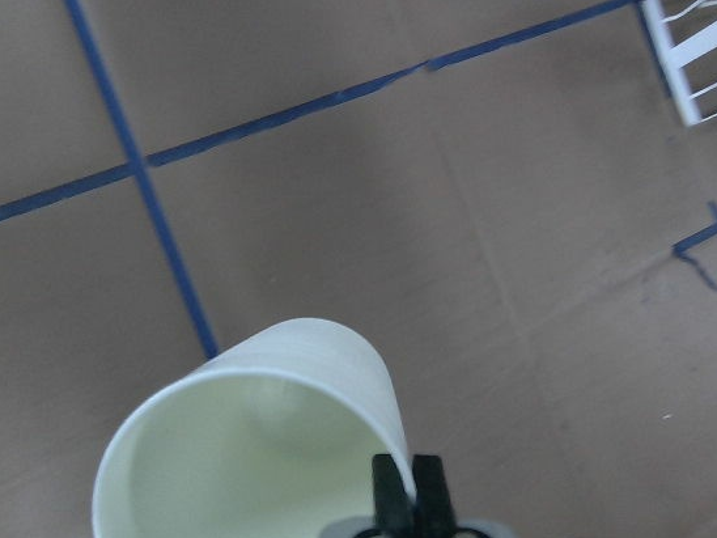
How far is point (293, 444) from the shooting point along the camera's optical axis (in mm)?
216

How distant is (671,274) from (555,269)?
12.8cm

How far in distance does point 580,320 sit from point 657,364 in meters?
0.092

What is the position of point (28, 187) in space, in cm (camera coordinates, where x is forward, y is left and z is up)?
(43.0, 23.2, 5.7)

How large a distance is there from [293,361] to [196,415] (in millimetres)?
55

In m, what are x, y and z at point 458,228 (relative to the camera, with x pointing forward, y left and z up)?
(0.518, -0.086, 0.035)

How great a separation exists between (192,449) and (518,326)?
38.1cm

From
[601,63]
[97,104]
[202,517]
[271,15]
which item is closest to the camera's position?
[202,517]

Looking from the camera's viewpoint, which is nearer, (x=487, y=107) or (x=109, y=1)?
(x=109, y=1)

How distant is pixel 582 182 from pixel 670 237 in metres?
0.108

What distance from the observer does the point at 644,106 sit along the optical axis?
589 millimetres

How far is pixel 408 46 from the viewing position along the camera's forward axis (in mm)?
526

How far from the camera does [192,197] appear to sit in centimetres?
46.0

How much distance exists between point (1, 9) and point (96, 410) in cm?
29.4

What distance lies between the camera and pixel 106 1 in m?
0.460

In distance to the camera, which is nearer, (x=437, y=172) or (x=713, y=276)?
(x=437, y=172)

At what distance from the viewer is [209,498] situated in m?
0.193

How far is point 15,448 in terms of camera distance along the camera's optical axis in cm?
40.9

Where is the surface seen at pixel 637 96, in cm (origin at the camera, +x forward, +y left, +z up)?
(58.8, -27.2, 16.9)

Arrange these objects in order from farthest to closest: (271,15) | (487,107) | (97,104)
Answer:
(487,107) → (271,15) → (97,104)

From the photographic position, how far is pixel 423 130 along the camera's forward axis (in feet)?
1.707

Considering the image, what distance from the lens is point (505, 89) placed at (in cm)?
54.8

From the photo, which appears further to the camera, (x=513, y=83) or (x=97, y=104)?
(x=513, y=83)
